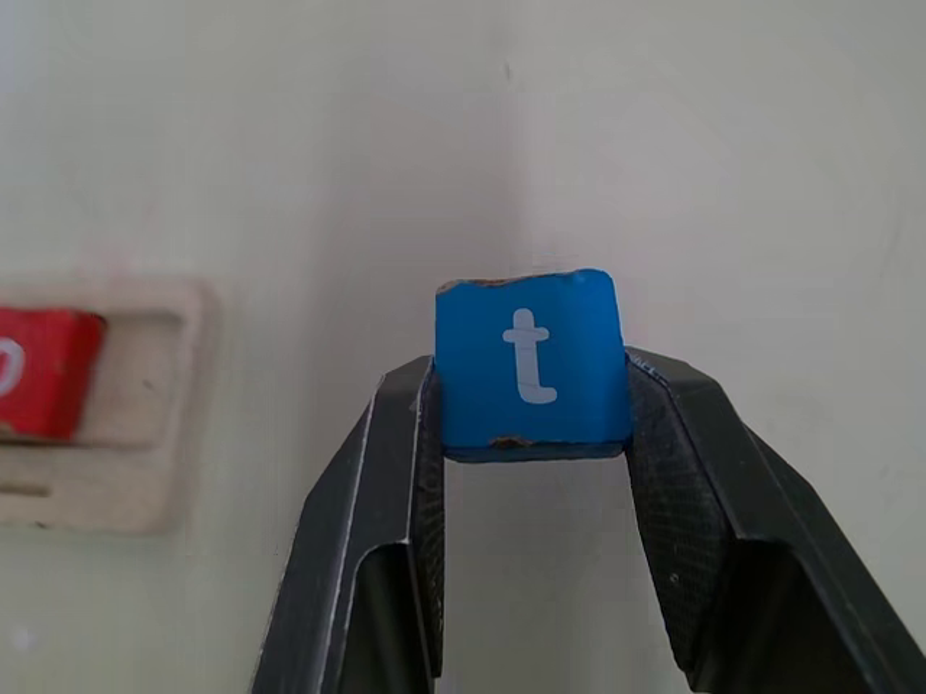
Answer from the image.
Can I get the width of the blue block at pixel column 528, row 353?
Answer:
3.0 cm.
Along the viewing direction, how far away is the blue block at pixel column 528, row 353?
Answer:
9.4 cm.
